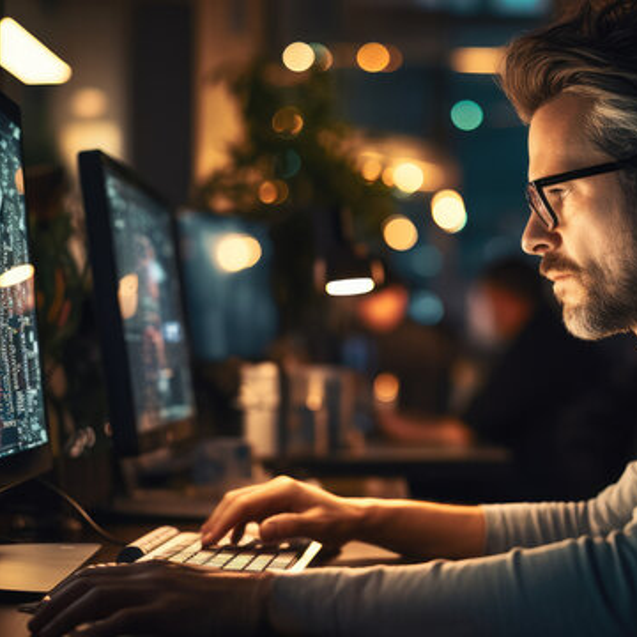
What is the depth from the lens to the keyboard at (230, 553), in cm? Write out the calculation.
Opposite edges: (124, 548), (321, 551)
Actual span across the view ≈ 24.5 cm
Span in pixels = √((321 - 124)² + (551 - 548)²) = 197 px
Focal length ≈ 920 px
Depth = focal length · actual span / span in pixels = 920 · 24.5 / 197 = 114.4 cm
